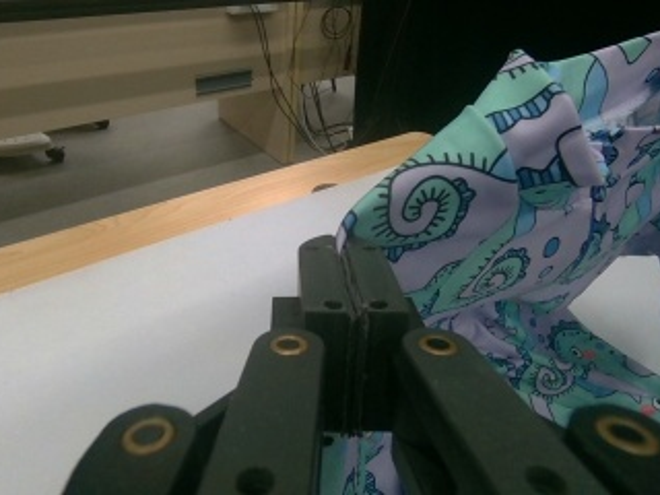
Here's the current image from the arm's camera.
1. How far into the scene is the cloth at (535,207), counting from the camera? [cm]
Roughly 15.8 centimeters
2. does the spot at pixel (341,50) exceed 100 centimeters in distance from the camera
Yes
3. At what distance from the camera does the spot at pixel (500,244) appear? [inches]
Roughly 6.3 inches
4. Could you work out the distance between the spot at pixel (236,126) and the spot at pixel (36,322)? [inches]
Roughly 71.1 inches
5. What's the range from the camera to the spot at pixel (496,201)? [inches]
Roughly 5.5 inches
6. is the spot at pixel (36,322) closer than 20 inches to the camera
Yes
